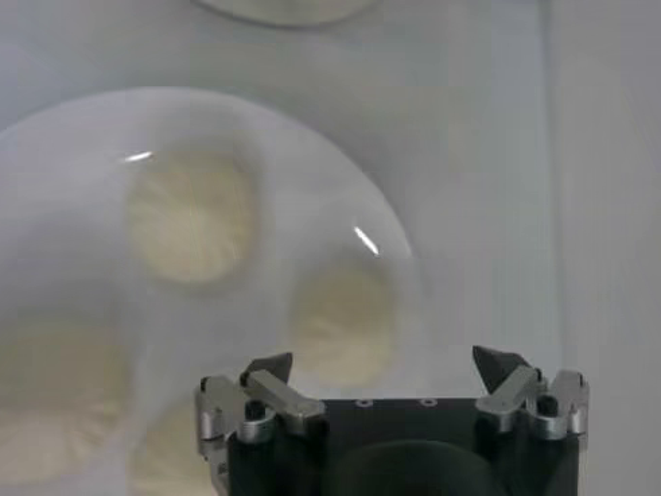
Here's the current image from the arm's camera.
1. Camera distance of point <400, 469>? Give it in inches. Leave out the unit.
5.0
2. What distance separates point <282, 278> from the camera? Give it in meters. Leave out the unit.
0.312
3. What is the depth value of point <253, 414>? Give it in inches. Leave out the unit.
6.0
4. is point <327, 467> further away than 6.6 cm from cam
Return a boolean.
true
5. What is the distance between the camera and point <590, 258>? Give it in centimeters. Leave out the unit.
41.6
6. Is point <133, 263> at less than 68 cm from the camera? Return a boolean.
true
